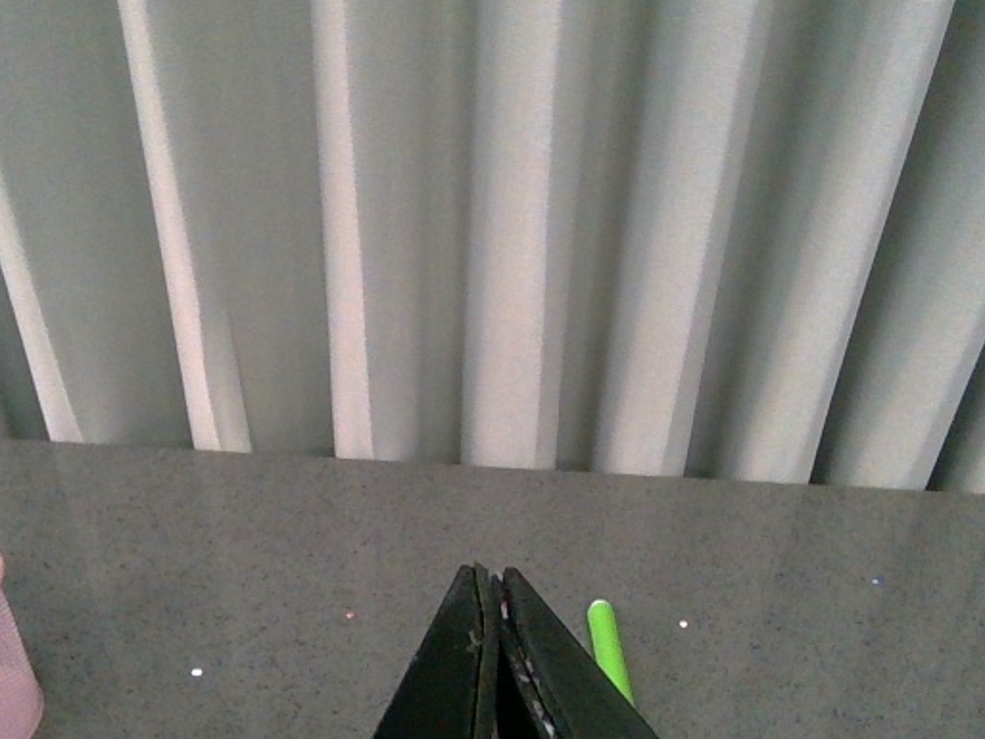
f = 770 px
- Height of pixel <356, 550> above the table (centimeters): 0
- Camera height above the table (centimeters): 33
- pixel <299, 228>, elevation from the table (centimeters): 19
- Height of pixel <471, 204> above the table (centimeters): 22
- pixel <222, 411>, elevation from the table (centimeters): 4
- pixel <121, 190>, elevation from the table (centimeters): 22
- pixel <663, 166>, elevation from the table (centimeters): 25
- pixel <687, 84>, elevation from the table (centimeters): 30
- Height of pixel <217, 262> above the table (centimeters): 17
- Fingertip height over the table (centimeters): 27
